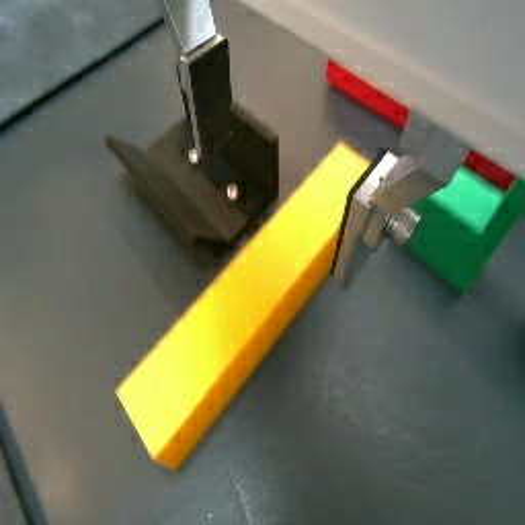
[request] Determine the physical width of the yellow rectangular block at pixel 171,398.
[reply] 0.052 meters
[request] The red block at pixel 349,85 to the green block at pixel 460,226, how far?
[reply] 0.165 meters
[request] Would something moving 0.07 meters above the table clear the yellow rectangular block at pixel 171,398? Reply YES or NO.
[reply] YES
